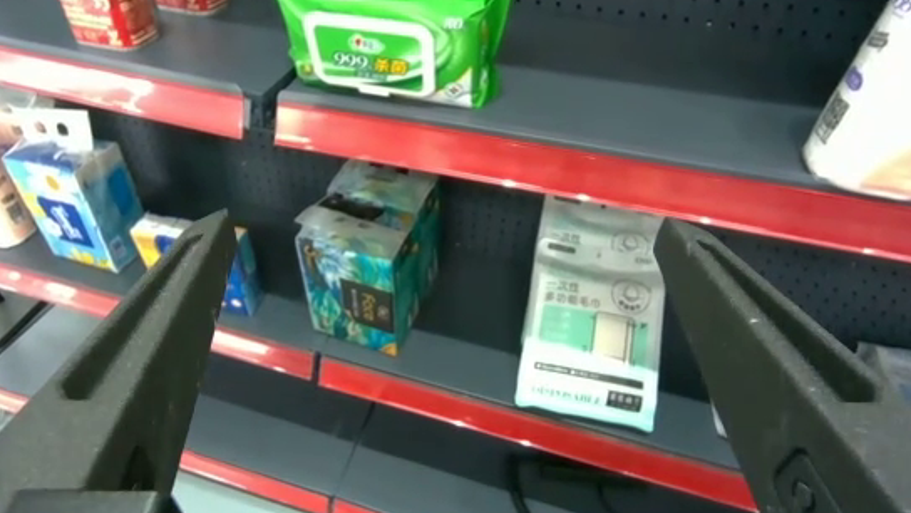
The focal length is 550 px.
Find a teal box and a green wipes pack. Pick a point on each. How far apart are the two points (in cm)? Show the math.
Teal box: pixel (369, 230), depth ≈ 66.4 cm
Green wipes pack: pixel (396, 29), depth ≈ 43.9 cm
Offset in the image plane ≈ 15.5 cm
Depth offset = 66.4 - 43.9 = 22.5 cm
Straight-line distance = sqrt(offset in the image plane^2 + depth offset^2) = sqrt(15.5^2 + 22.5^2) = 27.3 cm
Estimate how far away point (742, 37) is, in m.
0.611
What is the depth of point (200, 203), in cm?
96.9
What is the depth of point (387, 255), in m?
0.648
